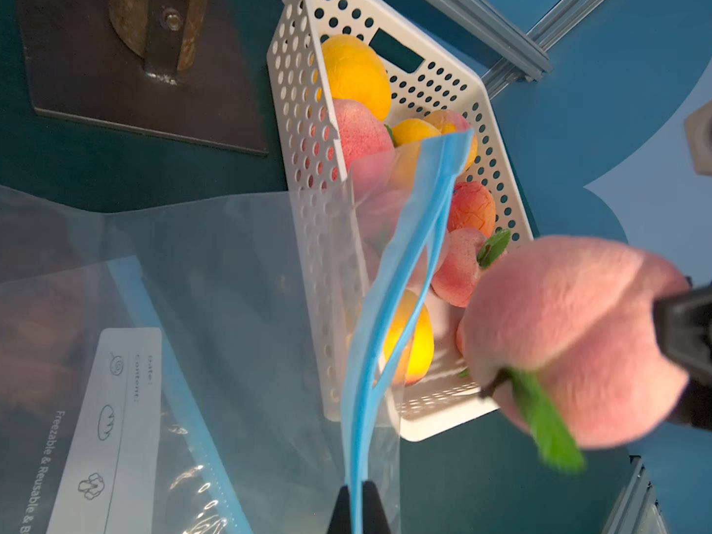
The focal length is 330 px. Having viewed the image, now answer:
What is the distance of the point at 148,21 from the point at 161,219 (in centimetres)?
10.4

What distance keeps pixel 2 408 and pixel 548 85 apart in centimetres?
74.3

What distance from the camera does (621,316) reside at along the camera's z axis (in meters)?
0.099

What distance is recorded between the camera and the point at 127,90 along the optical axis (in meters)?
0.218

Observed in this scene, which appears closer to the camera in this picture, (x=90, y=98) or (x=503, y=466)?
(x=90, y=98)

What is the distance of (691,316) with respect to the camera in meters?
0.094

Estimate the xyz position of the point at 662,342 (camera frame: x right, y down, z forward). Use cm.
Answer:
(8.8, 2.0, 9.3)

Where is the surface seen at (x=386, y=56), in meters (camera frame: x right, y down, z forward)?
(0.031, -0.196, 0.351)

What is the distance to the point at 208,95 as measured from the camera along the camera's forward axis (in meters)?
0.254

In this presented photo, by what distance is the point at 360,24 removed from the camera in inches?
12.01

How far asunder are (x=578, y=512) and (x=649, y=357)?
1.387ft

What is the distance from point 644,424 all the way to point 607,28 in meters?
0.644

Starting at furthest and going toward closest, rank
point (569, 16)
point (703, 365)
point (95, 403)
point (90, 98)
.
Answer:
point (569, 16) → point (90, 98) → point (95, 403) → point (703, 365)

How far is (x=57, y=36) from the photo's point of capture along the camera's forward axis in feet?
0.670

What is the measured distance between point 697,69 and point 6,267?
0.732m

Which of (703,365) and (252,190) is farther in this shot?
(252,190)

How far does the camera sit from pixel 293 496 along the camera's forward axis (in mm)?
194

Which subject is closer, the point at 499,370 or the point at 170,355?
the point at 499,370

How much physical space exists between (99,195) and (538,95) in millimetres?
662

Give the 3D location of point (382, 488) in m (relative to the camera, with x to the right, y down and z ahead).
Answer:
(0.018, 0.139, 0.208)

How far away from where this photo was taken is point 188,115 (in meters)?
0.238

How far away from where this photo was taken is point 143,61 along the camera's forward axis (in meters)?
0.227

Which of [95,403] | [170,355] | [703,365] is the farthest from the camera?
[170,355]
